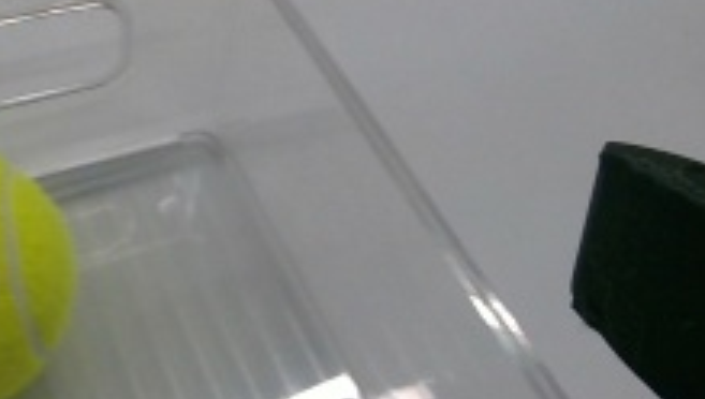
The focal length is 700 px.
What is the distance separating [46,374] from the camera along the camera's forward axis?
17.9 cm

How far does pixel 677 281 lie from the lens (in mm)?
86

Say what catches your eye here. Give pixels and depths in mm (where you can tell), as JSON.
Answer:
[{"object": "clear tray", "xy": [394, 194]}, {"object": "ball", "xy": [14, 281], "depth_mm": 144}]

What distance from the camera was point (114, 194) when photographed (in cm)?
22.1

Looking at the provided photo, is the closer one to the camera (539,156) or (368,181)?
(368,181)

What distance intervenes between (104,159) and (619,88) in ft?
0.715

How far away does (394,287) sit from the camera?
228mm

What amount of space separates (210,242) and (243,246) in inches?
0.41

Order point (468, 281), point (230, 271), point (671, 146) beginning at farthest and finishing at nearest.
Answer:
point (671, 146)
point (468, 281)
point (230, 271)

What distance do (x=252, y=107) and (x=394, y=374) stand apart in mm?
111

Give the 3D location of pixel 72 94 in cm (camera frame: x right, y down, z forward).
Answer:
(-10.1, -3.8, 24.1)

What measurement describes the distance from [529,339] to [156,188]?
0.425ft

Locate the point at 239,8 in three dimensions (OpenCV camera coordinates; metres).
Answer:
(-0.035, -0.059, 0.215)

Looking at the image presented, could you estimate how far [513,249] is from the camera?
0.823ft

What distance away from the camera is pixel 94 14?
27.1cm

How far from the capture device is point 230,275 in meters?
0.214

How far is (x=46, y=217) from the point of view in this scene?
0.512 ft

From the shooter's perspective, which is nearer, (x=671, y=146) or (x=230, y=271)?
(x=230, y=271)
